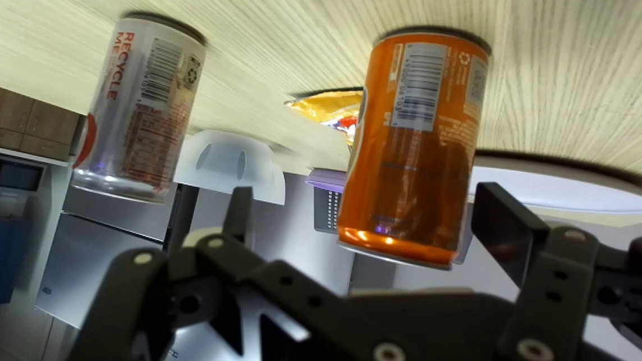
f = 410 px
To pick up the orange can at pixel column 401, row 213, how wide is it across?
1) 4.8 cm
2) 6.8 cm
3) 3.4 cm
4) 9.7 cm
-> 1
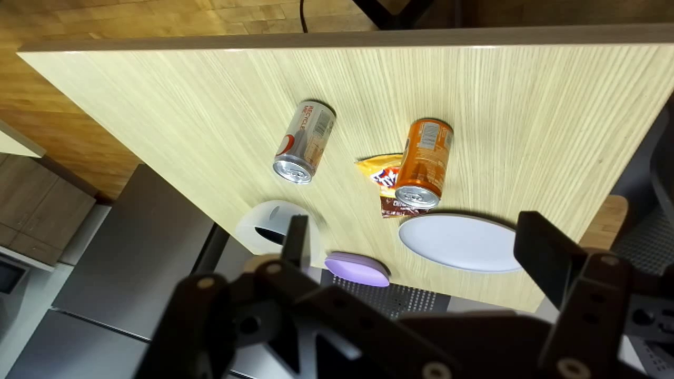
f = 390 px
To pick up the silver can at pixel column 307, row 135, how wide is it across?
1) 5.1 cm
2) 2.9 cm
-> 1
